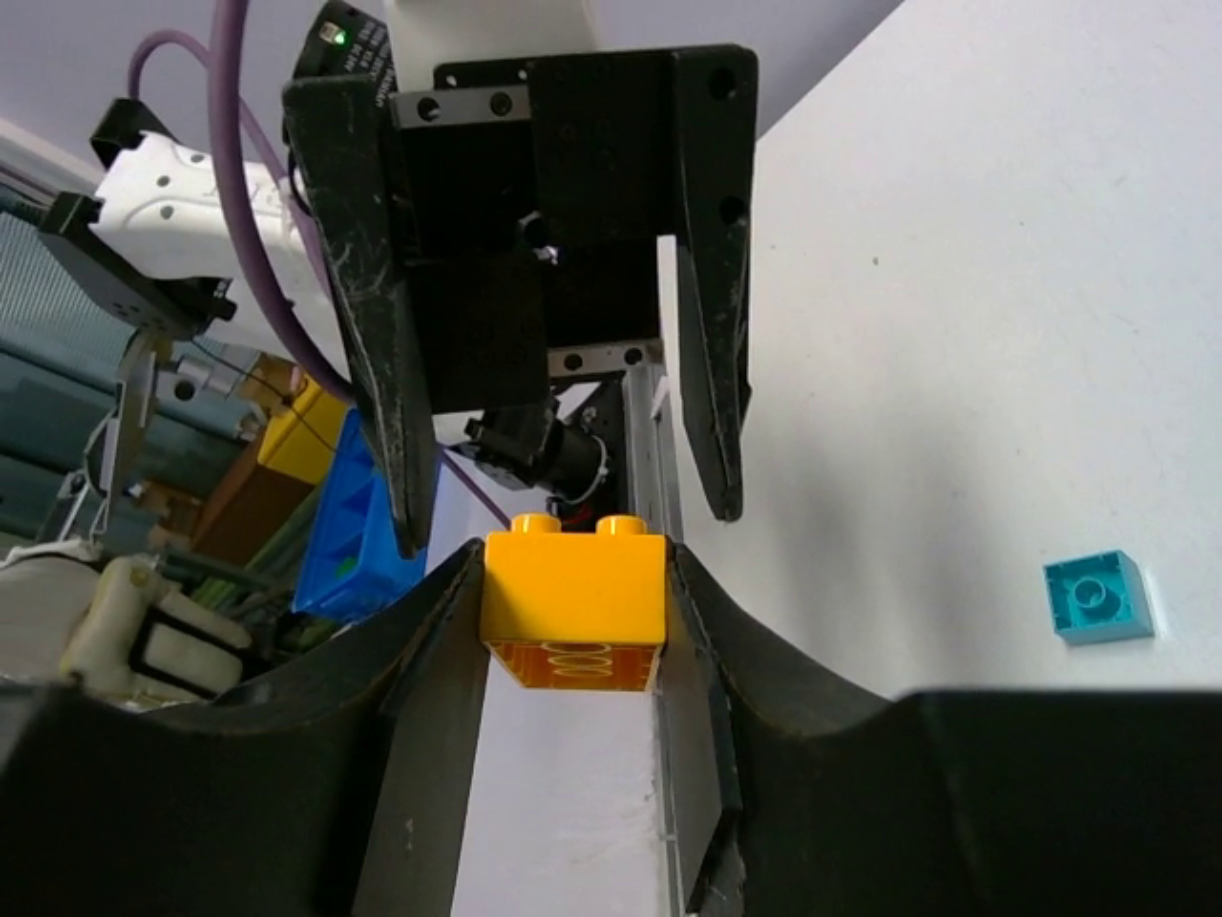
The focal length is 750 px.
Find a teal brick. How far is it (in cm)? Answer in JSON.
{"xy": [1098, 597], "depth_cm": 32.4}
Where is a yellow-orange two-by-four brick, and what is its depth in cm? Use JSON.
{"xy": [573, 608], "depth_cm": 12.6}
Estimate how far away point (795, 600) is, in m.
0.466
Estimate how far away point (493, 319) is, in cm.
23.0
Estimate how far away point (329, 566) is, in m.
1.025
